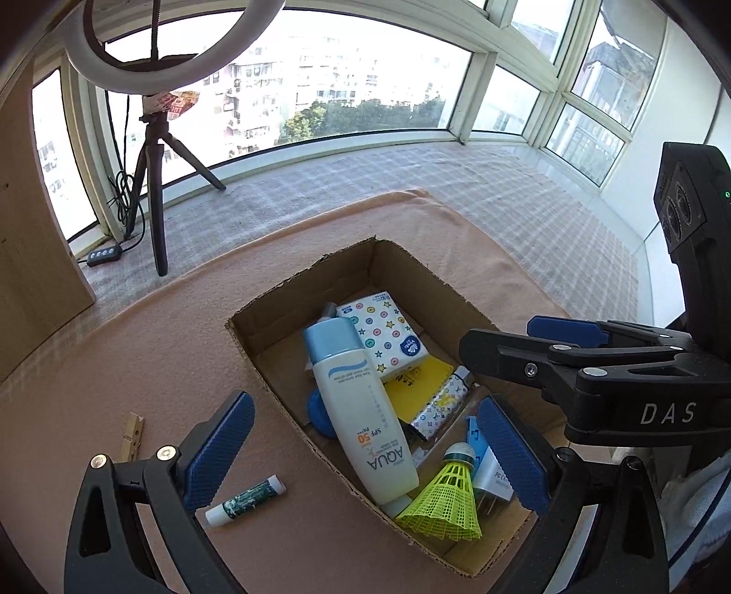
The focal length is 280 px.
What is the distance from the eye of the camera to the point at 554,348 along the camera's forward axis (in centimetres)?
7.9

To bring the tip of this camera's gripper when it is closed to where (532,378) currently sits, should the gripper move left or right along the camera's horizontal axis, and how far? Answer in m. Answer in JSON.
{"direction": "right", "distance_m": 0.059}

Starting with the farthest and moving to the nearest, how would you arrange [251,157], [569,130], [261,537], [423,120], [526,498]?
[569,130] > [423,120] > [251,157] > [261,537] > [526,498]

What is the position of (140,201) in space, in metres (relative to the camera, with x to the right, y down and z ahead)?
(-0.370, -0.179, 0.322)

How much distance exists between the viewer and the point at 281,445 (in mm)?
202

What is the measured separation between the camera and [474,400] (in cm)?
24.4

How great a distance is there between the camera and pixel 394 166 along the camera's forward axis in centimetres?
51.8

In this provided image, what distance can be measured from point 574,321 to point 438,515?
0.491 feet

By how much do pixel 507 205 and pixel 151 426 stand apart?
0.685 metres

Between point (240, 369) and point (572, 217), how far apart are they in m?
0.843

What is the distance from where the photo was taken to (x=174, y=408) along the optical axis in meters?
0.197

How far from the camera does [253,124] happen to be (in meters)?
0.390

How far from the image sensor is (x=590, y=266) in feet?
1.528

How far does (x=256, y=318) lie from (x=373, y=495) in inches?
6.34

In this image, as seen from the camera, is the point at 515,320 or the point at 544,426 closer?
the point at 544,426

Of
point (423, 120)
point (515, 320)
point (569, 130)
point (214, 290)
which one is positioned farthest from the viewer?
point (569, 130)

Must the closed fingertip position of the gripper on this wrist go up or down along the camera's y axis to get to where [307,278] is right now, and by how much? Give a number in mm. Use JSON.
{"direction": "up", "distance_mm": 62}

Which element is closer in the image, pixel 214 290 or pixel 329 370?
pixel 329 370

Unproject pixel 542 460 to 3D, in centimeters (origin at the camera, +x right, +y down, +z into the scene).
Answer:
(5.1, 4.3, 6.2)

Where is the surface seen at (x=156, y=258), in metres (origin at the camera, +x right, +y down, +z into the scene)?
(-0.253, -0.063, 0.265)

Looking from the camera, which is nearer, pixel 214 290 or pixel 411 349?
pixel 411 349

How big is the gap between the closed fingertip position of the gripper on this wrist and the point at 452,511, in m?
0.106

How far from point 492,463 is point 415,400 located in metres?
0.088

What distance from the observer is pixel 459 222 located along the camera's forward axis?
0.419 metres

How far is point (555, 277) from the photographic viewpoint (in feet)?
1.330

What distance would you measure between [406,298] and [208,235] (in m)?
0.273

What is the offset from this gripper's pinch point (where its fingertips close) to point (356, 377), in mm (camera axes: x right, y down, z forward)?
(-8, 12, 64)
